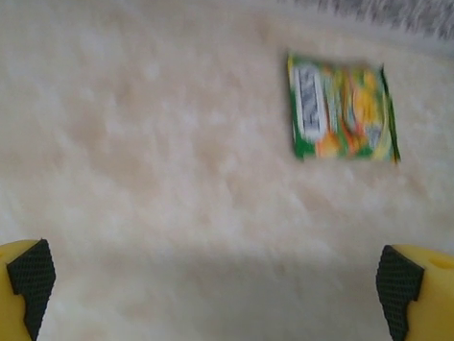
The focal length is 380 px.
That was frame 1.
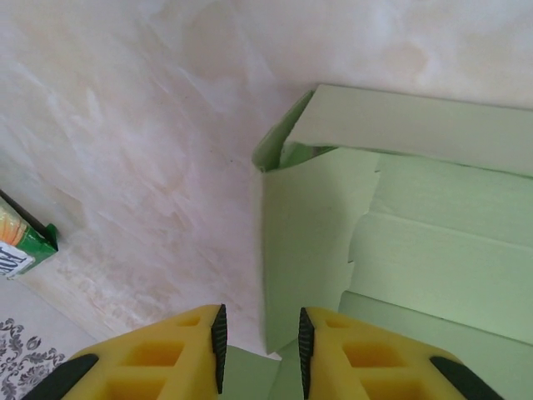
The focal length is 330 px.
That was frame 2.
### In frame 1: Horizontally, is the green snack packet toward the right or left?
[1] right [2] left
1

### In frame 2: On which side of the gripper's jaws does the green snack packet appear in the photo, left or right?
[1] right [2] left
2

